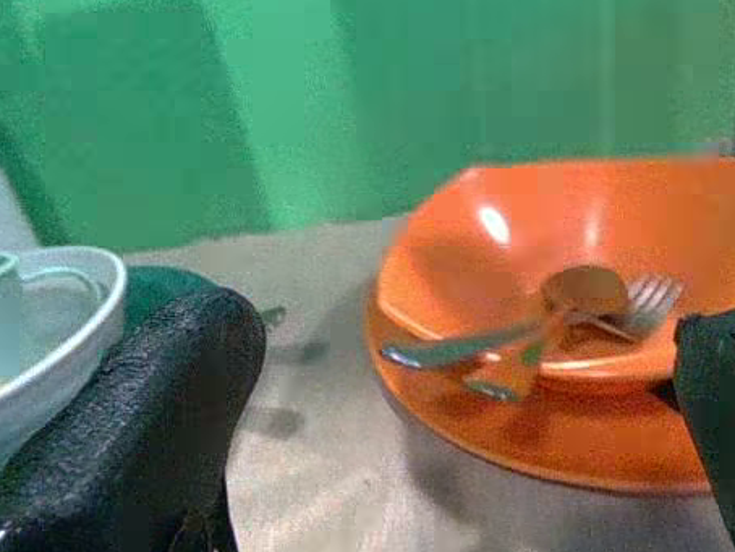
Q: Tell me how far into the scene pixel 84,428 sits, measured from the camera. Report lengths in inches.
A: Roughly 2.6 inches
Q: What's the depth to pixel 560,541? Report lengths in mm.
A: Roughly 223 millimetres
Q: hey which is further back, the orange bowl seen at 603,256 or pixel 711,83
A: Pixel 711,83
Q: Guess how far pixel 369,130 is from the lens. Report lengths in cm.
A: Roughly 45.1 centimetres
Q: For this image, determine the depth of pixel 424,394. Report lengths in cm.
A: Roughly 28.5 centimetres
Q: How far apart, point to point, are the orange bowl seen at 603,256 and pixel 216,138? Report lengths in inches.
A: Roughly 11.0 inches
